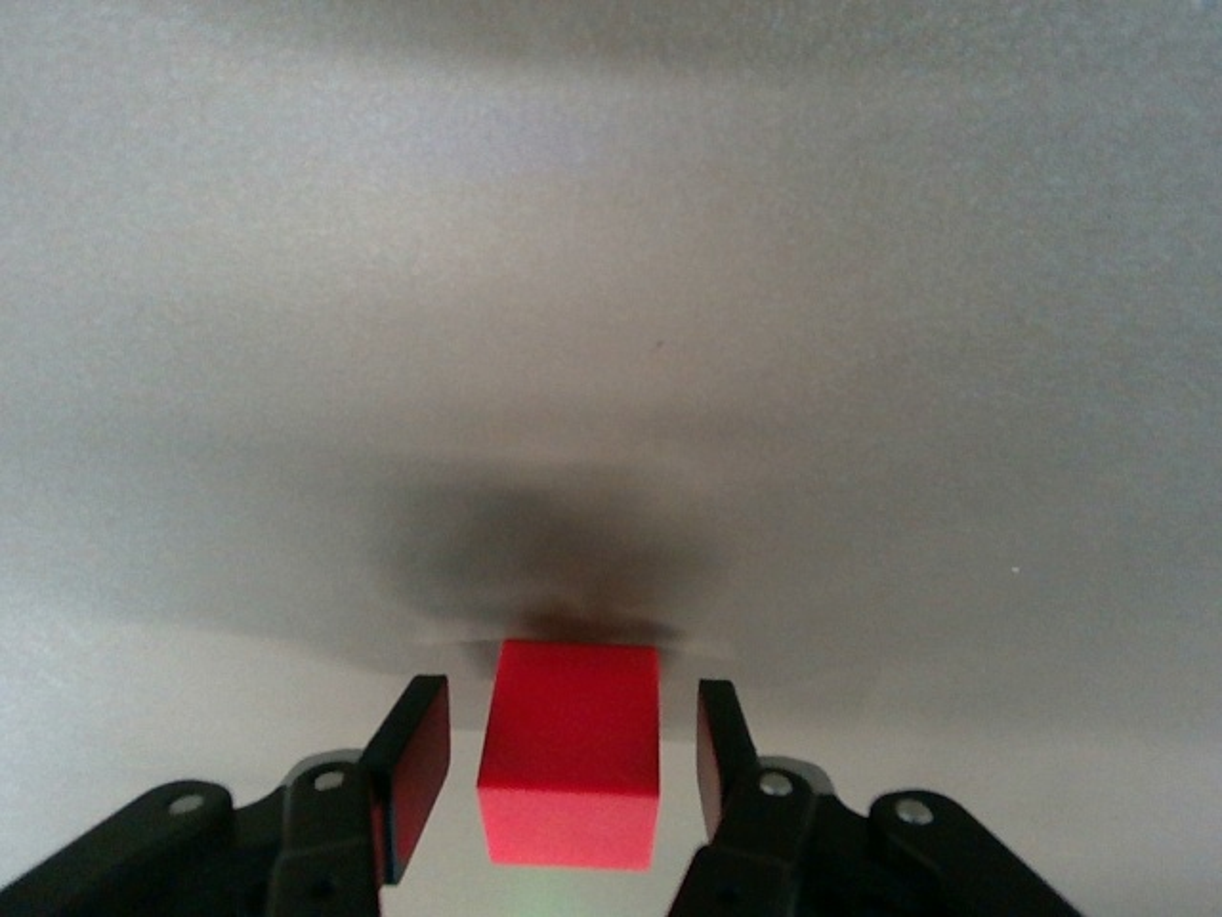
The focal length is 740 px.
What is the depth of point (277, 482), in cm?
13.3
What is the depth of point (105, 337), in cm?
11.6
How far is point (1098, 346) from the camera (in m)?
0.110
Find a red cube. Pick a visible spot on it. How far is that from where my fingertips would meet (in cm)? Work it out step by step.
Where the fingertips would meet: at (570, 746), depth ~ 16.4 cm
Red cube: at (569, 744), depth ~ 14.3 cm
Ahead = object depth - fingertip depth = 14.3 - 16.4 = -2.1 cm
Right of the fingertips ~ 0.1 cm
Down from the fingertips ~ -0.8 cm
Distance = sqrt(ahead**2 + right**2 + down**2) = sqrt((-2.1)**2 + 0.1**2 + (-0.8)**2) = 2.2 cm
